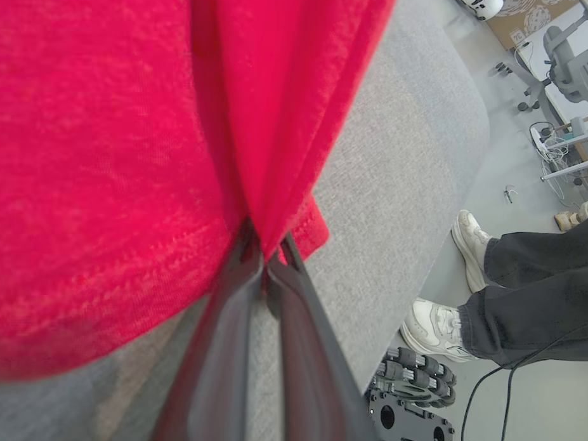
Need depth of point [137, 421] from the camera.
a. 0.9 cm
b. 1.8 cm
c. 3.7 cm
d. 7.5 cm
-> d
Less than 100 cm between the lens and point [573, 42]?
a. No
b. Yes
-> a
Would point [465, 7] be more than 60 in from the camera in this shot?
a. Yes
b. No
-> a
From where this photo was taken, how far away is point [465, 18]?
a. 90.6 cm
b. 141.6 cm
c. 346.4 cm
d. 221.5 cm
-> d
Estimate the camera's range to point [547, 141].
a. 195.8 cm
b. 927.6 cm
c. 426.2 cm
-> a
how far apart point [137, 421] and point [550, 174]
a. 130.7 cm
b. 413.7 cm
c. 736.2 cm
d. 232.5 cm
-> d
